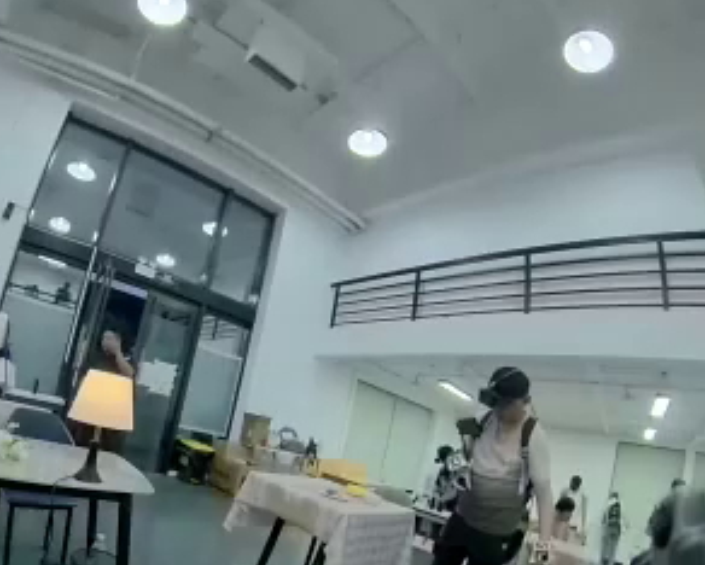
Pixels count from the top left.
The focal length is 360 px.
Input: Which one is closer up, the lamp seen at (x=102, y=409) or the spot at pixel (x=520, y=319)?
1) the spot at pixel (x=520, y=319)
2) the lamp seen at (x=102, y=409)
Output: 2) the lamp seen at (x=102, y=409)
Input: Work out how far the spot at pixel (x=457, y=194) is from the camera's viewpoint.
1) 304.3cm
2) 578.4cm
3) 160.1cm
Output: 2) 578.4cm
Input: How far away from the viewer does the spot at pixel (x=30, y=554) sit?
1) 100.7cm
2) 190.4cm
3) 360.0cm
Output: 1) 100.7cm
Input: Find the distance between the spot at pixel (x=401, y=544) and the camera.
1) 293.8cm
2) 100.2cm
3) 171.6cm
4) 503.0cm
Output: 3) 171.6cm
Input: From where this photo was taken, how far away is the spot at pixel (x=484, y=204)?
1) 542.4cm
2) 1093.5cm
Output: 1) 542.4cm
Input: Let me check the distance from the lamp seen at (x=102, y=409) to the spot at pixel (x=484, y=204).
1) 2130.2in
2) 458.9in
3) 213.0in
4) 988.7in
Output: 3) 213.0in
